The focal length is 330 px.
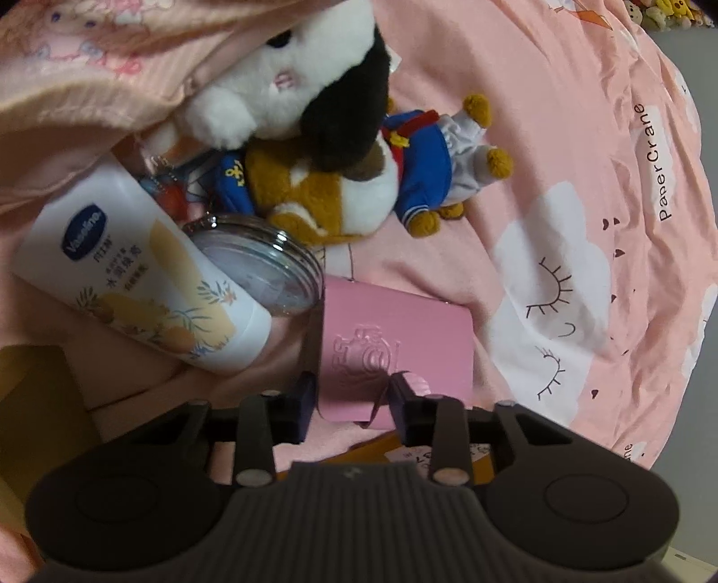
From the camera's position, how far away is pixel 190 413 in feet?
0.263

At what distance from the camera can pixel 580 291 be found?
0.733 ft

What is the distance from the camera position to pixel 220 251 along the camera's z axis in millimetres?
130

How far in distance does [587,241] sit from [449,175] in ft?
0.517

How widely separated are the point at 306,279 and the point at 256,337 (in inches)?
1.51

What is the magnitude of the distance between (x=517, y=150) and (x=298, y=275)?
154 millimetres

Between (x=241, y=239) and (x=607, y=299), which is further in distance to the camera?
(x=607, y=299)

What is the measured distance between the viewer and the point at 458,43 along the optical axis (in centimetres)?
14.3

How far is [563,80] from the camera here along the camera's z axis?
0.663 ft

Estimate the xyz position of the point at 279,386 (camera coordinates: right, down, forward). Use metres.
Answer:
(-0.036, 0.041, 0.154)

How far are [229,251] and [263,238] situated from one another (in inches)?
0.69

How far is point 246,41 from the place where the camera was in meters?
0.062

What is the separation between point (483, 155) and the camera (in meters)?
0.134

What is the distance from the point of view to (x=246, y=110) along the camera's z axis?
0.085m

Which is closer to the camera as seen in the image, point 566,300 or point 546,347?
point 566,300

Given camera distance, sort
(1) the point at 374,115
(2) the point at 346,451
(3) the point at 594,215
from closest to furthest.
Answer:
(1) the point at 374,115 < (2) the point at 346,451 < (3) the point at 594,215

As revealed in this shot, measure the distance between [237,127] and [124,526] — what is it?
0.339 ft

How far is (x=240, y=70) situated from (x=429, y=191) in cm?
9.5

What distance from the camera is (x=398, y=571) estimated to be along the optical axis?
1.30 inches

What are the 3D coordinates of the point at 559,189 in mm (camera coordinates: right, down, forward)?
(140, -76, 189)

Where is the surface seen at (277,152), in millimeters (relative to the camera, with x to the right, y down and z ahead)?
(-29, -55, 114)

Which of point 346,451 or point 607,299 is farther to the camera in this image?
point 607,299

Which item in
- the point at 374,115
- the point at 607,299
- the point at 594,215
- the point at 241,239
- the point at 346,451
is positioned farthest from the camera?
the point at 607,299
